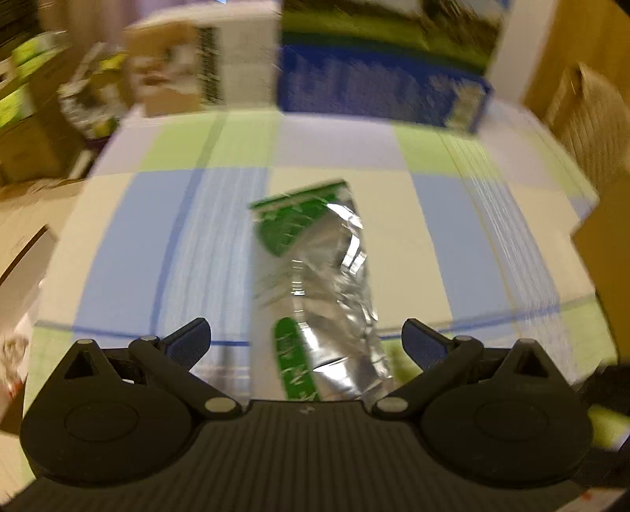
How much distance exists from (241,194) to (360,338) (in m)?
0.172

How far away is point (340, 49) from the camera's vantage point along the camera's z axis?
0.269 m

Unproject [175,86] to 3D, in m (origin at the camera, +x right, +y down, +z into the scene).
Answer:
(-0.161, -0.199, 0.294)

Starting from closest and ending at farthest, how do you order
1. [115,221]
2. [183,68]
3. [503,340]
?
[503,340] < [115,221] < [183,68]

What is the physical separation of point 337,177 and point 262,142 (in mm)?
94

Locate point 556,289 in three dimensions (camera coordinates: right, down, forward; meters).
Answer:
(0.254, 0.041, 0.218)

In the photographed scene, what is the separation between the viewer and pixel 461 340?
0.093 m

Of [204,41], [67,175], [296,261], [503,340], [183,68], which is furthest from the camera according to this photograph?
[67,175]

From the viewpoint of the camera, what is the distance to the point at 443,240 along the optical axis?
242 mm

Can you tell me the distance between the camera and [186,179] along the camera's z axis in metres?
0.260

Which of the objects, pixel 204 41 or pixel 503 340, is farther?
pixel 204 41

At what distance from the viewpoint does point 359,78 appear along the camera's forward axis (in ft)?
0.981

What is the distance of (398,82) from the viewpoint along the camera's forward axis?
0.985 feet

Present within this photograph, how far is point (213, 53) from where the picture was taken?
26.8cm

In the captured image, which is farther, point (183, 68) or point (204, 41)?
point (183, 68)

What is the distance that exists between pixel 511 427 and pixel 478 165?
35.4cm

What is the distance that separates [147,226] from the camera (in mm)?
226

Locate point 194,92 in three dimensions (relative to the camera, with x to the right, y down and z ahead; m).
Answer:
(-0.139, -0.193, 0.306)

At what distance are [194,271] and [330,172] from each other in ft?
0.518

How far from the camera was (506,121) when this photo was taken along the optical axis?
16.69 inches

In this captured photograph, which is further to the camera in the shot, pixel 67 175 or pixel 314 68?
pixel 67 175

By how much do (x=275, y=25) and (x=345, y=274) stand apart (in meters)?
0.278

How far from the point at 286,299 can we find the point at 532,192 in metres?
0.363
